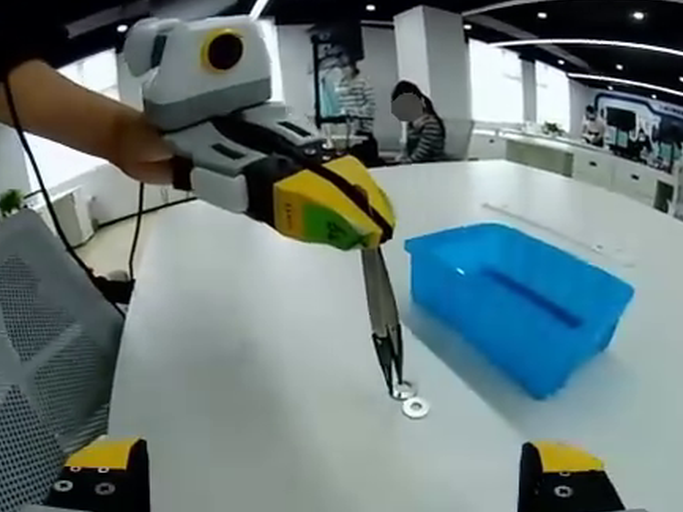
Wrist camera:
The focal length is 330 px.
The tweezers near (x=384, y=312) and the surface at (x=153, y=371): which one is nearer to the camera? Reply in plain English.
Closer: the tweezers near (x=384, y=312)
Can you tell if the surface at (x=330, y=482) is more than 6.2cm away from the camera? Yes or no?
Yes
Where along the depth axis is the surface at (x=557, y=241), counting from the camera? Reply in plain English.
40.0cm or so.
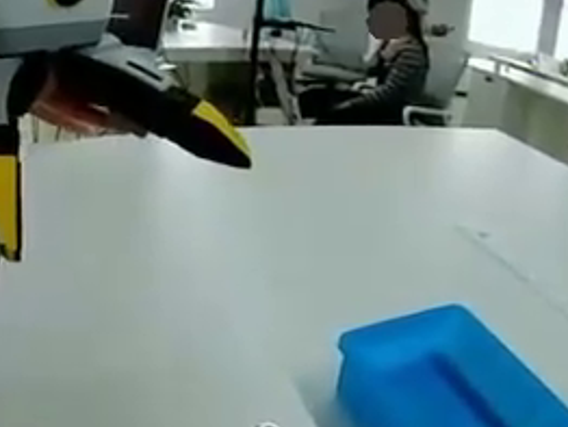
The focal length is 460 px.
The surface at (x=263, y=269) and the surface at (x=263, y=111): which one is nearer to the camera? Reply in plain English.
Closer: the surface at (x=263, y=269)
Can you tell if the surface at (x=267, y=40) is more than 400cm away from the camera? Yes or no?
No
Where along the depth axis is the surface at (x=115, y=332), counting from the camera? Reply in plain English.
35.3cm or so.
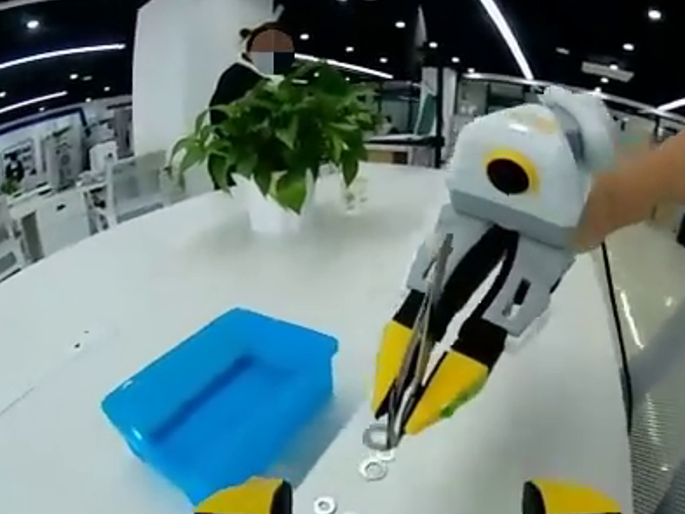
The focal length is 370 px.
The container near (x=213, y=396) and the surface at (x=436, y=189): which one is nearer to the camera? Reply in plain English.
Closer: the container near (x=213, y=396)
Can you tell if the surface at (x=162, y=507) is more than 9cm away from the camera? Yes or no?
Yes
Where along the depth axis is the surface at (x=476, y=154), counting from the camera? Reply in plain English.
16.9cm or so.
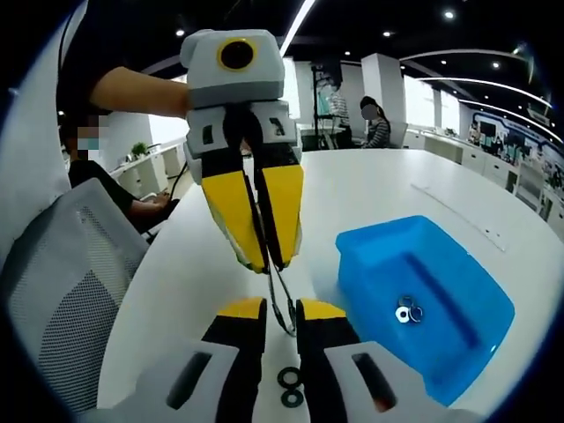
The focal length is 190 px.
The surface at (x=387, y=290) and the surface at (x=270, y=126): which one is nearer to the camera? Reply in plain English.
Closer: the surface at (x=270, y=126)
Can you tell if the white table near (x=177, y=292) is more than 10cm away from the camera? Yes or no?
Yes
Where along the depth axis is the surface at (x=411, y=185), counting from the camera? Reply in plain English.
37.7cm or so.
